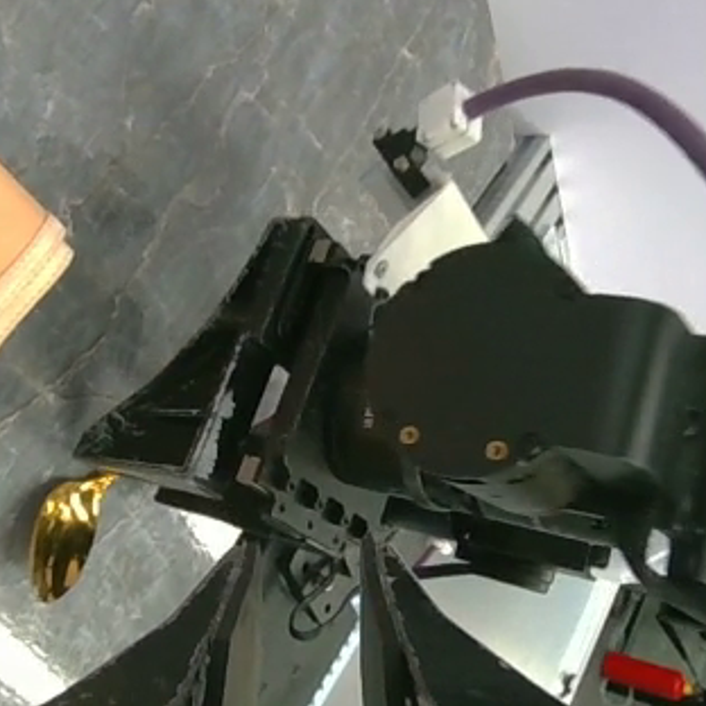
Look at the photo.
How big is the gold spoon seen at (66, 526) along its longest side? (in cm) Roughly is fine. 5
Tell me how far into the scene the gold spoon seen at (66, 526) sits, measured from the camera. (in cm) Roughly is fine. 34
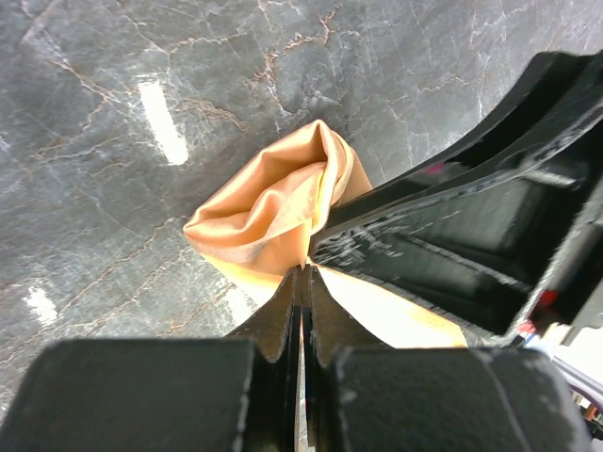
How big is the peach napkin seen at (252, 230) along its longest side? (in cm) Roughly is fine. 7
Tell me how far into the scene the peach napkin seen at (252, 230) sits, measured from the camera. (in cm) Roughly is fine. 15
